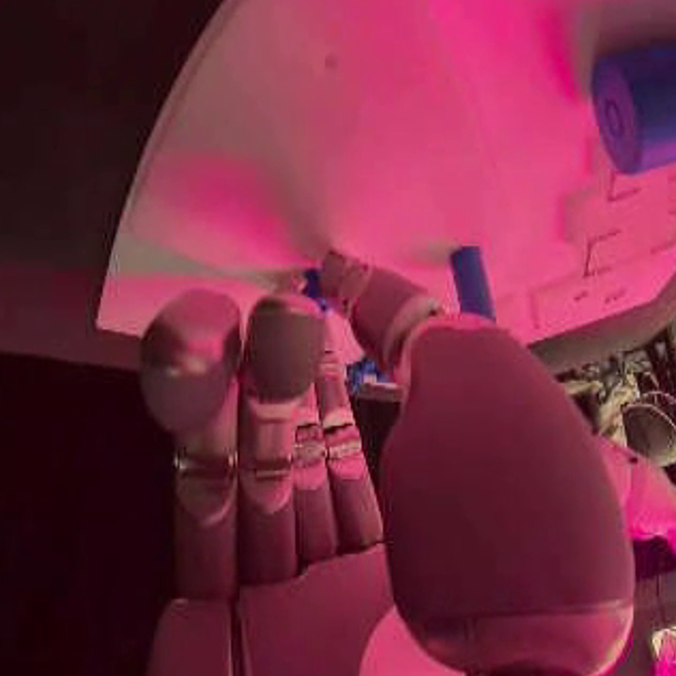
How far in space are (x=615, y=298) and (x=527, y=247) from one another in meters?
0.167

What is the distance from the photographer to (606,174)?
82 millimetres

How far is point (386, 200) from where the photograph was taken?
110 millimetres

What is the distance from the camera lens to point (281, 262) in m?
0.134

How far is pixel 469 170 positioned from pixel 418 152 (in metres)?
0.023

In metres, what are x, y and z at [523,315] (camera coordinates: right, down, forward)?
(0.164, -0.020, 0.224)

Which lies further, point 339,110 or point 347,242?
point 347,242

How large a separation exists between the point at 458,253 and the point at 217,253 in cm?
11.0

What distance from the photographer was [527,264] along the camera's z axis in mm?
155

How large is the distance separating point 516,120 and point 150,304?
0.183 m

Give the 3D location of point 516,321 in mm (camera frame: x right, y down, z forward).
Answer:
(163, -16, 233)

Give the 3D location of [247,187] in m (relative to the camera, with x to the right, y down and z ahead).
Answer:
(-0.033, -0.043, 0.097)

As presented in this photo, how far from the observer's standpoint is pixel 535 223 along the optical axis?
0.123 metres

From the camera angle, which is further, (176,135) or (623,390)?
(623,390)

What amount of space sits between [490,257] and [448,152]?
0.250 feet

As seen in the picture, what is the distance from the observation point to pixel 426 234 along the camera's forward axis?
12.9 centimetres

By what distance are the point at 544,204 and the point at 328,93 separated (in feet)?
0.353

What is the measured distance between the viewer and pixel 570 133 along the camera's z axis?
0.078m

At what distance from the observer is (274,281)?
0.145 meters

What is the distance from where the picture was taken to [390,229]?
0.124m

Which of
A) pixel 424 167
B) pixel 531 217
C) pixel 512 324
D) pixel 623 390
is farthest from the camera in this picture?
pixel 623 390

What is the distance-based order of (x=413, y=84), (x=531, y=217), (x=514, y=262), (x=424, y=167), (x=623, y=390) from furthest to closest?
1. (x=623, y=390)
2. (x=514, y=262)
3. (x=531, y=217)
4. (x=424, y=167)
5. (x=413, y=84)

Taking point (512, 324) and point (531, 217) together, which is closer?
point (531, 217)
